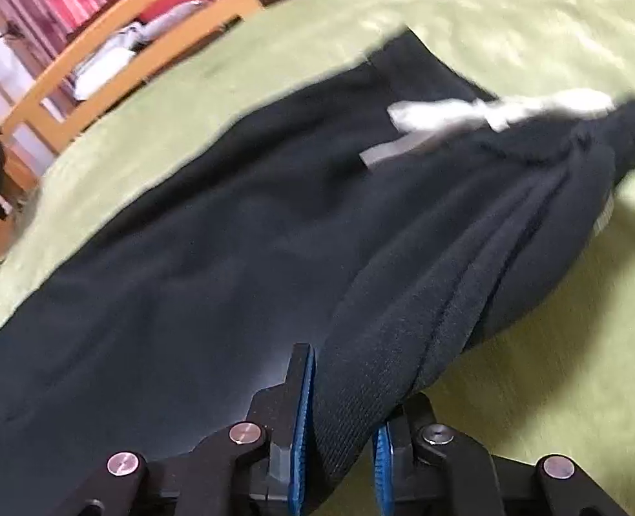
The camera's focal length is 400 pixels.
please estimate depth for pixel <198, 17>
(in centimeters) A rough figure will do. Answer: Measured from the camera, pixel <198, 17> is 82 centimeters away.
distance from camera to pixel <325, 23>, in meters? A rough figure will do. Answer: From the viewpoint of this photo, pixel <325, 23> is 0.61 meters away.
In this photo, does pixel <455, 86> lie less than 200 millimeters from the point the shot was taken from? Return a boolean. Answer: false
